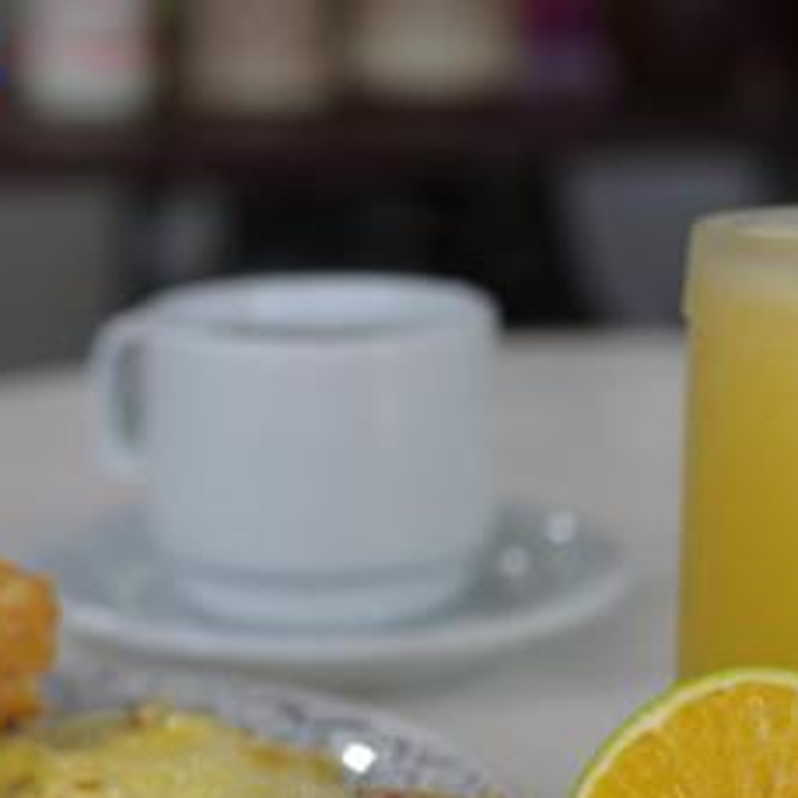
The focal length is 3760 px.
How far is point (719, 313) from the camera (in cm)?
68.0
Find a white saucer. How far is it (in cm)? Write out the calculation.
Location: (407, 652)
Edges: (64, 610), (624, 589)
Size in pixels = sqrt((624 - 64)**2 + (610 - 589)**2) = 560 px
True size ~ 12.8 cm
Depth = focal length * true size / size in pixels = 3760 * 12.8 / 560 = 85.9 cm
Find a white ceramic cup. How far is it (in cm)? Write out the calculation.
Location: (306, 442)
Edges: (92, 386), (491, 488)
Size in pixels = sqrt((491 - 92)**2 + (488 - 386)**2) = 412 px
True size ~ 9.4 cm
Depth = focal length * true size / size in pixels = 3760 * 9.4 / 412 = 85.8 cm
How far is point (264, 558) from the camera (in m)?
0.854
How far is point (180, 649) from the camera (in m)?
0.819
